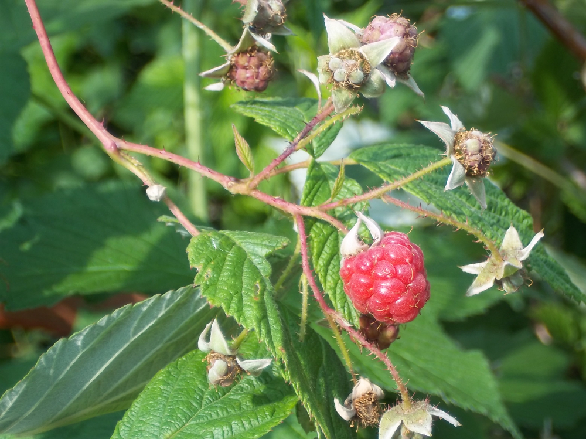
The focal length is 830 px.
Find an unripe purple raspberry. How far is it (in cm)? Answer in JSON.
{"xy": [391, 31], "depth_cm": 15.1}
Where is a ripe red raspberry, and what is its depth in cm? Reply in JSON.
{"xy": [388, 279], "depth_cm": 14.2}
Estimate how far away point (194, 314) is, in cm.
15.3
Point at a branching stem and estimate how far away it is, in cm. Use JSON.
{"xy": [340, 319], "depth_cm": 14.8}
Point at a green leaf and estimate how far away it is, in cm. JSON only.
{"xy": [329, 232], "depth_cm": 15.8}
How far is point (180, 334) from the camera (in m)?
0.155
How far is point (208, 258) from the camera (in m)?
0.145
